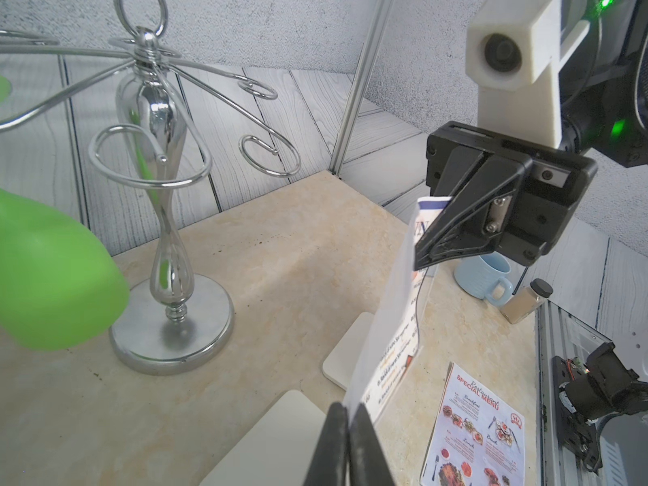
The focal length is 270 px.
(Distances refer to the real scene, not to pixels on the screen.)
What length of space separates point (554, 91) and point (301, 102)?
0.576m

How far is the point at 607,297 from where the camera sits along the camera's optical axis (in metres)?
0.624

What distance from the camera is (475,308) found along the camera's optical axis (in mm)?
592

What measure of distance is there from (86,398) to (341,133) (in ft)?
2.551

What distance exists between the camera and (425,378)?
432 mm

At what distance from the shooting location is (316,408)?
1.166ft

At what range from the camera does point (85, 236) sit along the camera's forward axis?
224mm

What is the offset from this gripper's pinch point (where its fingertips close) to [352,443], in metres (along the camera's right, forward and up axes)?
(0.002, -0.022, 0.005)

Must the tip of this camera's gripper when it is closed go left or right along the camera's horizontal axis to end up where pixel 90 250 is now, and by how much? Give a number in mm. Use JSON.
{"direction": "left", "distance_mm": 188}

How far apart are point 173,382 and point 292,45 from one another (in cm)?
56.8

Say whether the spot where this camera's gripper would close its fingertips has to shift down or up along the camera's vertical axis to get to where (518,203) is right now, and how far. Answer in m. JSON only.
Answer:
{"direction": "up", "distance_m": 0.079}

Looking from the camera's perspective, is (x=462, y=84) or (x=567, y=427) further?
(x=462, y=84)

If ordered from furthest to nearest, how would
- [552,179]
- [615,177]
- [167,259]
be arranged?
[615,177]
[167,259]
[552,179]

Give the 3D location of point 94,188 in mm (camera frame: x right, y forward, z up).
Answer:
(-307, 388, 68)

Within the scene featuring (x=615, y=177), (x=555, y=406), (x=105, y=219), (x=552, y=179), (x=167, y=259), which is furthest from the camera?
(x=615, y=177)

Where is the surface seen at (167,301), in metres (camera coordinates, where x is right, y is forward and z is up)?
(-0.183, 0.329, -0.065)

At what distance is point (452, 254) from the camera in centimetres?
17.7

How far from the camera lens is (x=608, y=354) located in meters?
0.411

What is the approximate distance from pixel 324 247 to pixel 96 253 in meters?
0.412

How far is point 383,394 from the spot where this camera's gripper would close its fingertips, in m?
0.044

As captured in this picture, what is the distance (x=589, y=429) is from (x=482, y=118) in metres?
0.582

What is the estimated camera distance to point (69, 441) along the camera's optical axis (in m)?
0.276

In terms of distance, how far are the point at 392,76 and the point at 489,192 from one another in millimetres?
710

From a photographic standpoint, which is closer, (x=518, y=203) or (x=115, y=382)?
(x=518, y=203)

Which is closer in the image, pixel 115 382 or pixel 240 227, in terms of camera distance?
pixel 115 382

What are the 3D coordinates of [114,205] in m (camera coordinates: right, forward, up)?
(-0.306, 0.419, 0.050)

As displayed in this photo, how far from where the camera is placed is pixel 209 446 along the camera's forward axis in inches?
11.78
